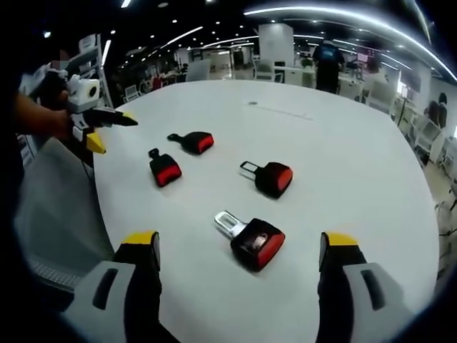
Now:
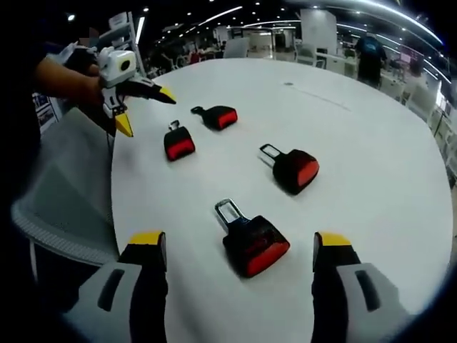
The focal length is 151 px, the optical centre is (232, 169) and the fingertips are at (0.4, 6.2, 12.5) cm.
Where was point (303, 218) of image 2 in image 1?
[288, 215]
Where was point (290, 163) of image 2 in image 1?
[269, 174]
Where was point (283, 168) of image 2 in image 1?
[263, 179]
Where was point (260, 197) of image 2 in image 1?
[249, 205]
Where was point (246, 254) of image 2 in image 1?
[253, 250]
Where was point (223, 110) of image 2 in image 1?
[200, 135]
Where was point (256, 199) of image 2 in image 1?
[246, 207]
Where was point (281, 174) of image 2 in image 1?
[263, 184]
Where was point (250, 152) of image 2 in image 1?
[232, 170]
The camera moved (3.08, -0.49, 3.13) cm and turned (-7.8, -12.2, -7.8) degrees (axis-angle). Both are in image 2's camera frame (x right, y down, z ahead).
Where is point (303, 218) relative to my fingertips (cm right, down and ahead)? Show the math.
Match in image 1: (288, 215)
Lens distortion: too large to triangulate
Estimated depth: about 15.3 cm
Right of the camera: about 8.0 cm
Down from the camera: about 5.6 cm
From the fingertips = (right, down, depth) - fingertips = (8.0, 5.6, 15.3) - (0.4, 6.2, 12.5) = (7.6, -0.6, 2.8) cm
If I closed now, would that point be between the fingertips? no
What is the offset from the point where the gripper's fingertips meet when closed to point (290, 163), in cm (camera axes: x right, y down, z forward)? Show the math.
Match in image 1: (269, 174)
Lens distortion: too large to triangulate
Estimated depth: about 17.5 cm
Right of the camera: about 7.1 cm
Down from the camera: about -0.7 cm
From the fingertips = (right, down, depth) - fingertips = (7.1, -0.7, 17.5) - (0.4, 6.2, 12.5) = (6.7, -6.9, 5.0) cm
If I closed now, would that point be between the fingertips? no
